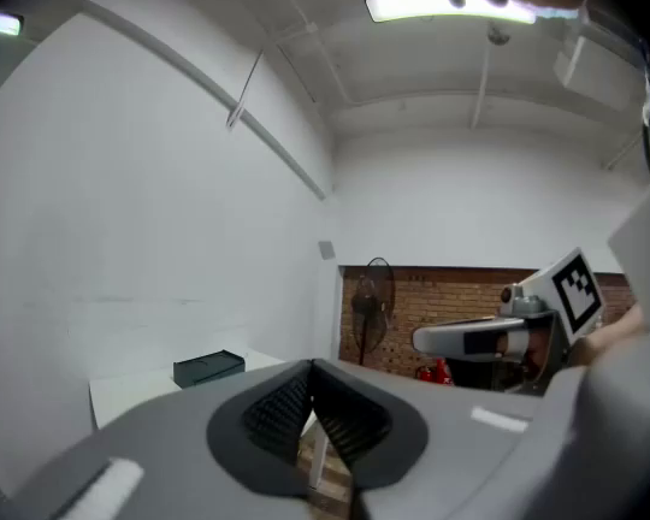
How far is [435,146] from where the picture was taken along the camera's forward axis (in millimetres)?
1804

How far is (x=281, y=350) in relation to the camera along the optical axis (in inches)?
48.94

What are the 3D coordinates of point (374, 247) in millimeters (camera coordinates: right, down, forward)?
(514, -133, 1859)

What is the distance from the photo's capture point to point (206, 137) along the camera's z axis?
27.79 inches

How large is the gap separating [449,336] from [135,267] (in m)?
0.833

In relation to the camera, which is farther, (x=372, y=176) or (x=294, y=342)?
(x=372, y=176)

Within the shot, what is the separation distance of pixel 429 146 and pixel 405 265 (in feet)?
4.736

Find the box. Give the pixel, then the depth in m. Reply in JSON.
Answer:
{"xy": [207, 368], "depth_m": 0.491}

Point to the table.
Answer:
(128, 395)

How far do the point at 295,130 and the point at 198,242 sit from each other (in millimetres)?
1274

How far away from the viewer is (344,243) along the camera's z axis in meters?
1.980

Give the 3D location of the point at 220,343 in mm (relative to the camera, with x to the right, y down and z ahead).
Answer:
(-522, 422, 768)

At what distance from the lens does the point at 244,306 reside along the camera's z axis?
0.947m

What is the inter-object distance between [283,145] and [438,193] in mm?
1559

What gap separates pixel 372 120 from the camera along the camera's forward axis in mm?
1960

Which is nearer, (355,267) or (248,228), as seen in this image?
(248,228)

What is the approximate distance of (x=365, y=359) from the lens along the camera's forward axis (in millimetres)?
1835

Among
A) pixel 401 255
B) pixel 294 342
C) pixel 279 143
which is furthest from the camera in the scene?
pixel 401 255

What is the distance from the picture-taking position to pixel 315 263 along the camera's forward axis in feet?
6.015
